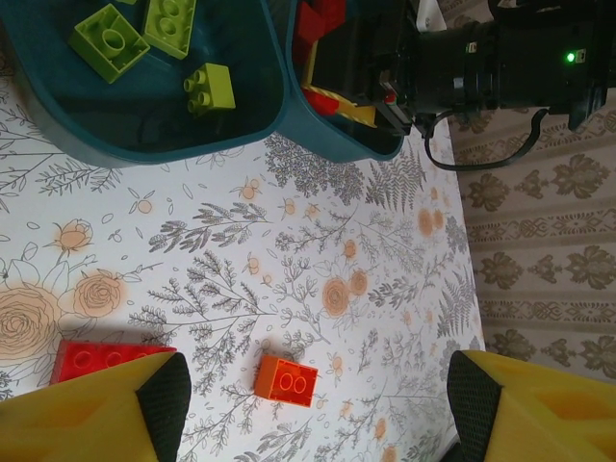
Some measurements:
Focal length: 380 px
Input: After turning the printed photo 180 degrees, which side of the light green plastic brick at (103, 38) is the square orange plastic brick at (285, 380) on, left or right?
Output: Left
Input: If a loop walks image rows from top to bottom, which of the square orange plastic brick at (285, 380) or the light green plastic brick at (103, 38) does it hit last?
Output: The square orange plastic brick
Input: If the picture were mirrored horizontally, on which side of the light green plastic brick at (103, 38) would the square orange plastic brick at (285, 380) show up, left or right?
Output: Left
